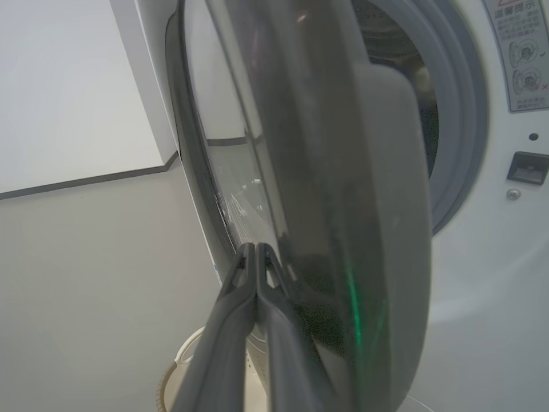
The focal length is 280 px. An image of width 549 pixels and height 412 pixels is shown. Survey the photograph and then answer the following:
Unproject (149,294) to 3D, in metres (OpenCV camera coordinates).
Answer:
(-0.362, 0.257, 0.771)

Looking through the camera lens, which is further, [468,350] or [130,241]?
[130,241]

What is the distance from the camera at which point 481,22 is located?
187 mm

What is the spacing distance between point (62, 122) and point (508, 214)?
1.83 metres

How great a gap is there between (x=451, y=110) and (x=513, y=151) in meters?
0.05

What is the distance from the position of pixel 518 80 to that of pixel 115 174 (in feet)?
5.87

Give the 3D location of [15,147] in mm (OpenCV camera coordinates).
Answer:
(-1461, -333, 1394)

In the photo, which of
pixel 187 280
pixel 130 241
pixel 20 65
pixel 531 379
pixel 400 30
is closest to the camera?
pixel 400 30

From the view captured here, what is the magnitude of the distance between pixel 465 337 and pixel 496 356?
27 mm

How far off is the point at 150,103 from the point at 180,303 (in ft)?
3.98

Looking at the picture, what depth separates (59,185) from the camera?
154.1 centimetres

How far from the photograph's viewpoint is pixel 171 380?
1.423 feet

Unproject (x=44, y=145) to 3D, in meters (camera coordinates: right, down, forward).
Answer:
(-1.295, -0.345, 1.420)

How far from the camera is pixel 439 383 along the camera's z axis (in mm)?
328

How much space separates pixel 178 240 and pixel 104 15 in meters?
1.13

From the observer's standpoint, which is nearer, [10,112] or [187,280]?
[187,280]

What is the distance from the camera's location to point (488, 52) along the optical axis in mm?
193

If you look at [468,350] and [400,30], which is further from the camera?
[468,350]

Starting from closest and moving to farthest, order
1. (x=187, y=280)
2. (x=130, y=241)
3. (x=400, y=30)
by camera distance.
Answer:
(x=400, y=30) → (x=187, y=280) → (x=130, y=241)

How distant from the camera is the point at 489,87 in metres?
0.20

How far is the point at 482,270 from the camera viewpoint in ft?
0.85

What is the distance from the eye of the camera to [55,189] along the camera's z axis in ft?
5.15

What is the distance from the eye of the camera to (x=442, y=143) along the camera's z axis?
235 millimetres
